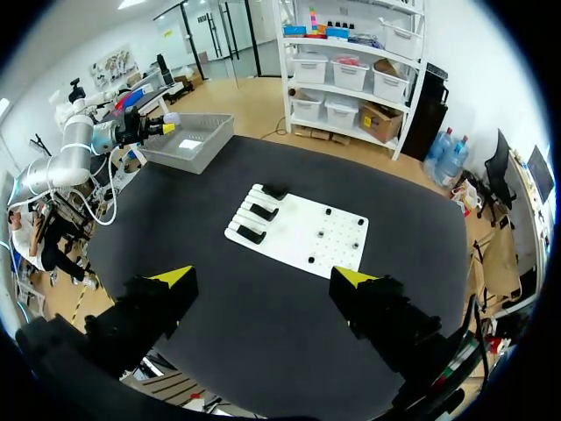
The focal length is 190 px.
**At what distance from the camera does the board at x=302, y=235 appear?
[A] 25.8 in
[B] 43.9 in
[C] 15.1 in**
C

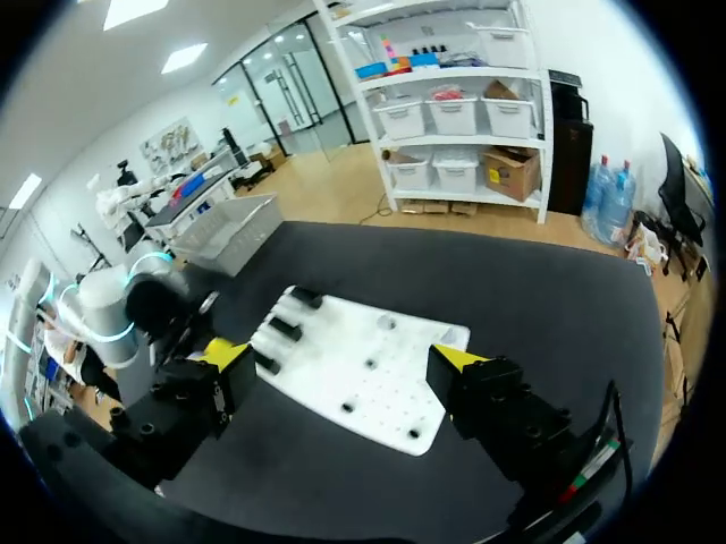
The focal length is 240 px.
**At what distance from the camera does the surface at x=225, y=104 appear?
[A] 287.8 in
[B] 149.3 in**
B

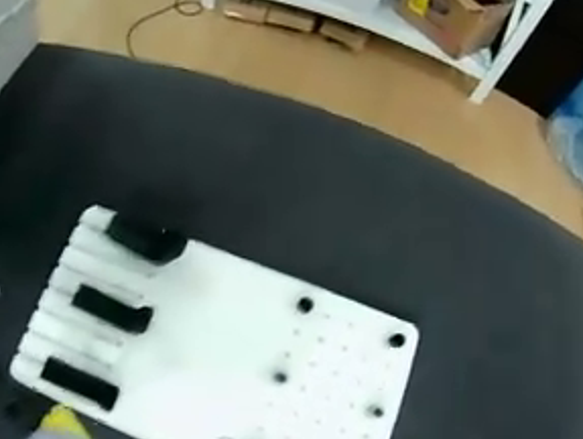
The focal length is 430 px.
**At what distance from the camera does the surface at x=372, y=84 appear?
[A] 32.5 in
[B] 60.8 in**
B

